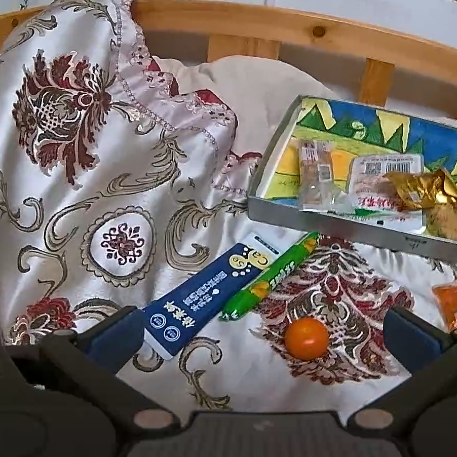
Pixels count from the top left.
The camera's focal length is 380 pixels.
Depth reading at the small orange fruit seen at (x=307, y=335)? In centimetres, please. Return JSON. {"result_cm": 27.0}
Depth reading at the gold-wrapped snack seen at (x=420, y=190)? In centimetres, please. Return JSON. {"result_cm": 39.4}
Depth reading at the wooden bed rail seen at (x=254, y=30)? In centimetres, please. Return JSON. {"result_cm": 54.2}
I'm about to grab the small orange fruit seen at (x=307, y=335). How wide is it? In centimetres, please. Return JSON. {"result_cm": 3.4}
